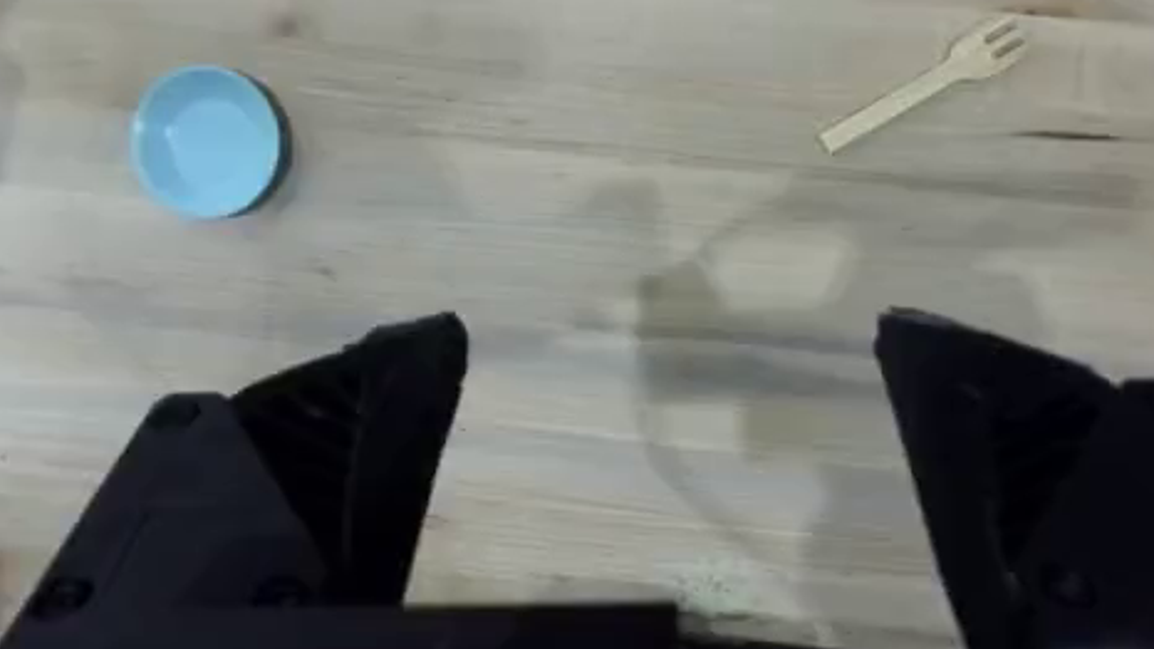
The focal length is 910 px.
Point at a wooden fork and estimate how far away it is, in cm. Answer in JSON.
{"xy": [927, 82], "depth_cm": 45.4}
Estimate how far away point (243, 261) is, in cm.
48.2
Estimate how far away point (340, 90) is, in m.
0.47
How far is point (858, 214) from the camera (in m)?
0.46
